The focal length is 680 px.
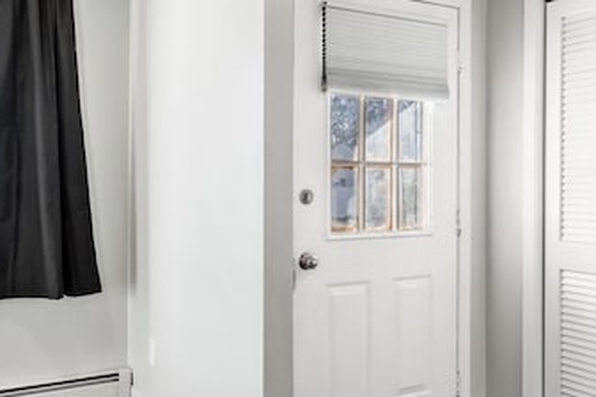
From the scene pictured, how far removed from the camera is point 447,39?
3.18 m

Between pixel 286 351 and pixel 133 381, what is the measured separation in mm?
1509

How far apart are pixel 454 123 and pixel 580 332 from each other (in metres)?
1.08

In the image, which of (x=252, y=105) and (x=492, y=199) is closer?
(x=252, y=105)

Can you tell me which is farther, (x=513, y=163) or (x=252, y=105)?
(x=513, y=163)

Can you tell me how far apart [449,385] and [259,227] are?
55.9 inches

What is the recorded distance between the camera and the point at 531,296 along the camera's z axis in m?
3.07

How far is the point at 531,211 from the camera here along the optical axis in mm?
3064

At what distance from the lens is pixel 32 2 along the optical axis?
3.27m

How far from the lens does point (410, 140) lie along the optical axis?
3.11 metres

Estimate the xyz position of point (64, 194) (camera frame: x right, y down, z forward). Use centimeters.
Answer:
(-115, -2, 335)

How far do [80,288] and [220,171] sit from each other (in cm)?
121

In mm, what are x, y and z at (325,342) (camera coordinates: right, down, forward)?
(115, 608, 2858)

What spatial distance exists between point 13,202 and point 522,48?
2490 millimetres

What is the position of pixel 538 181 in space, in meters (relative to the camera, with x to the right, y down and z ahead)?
(1.07, -0.07, 3.06)

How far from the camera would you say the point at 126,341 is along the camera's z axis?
365cm

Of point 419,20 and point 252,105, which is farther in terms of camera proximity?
point 419,20

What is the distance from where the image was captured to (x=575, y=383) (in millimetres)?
2935

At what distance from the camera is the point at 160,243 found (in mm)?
3272

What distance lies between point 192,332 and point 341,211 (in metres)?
0.83

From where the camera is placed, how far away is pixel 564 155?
2.98 m
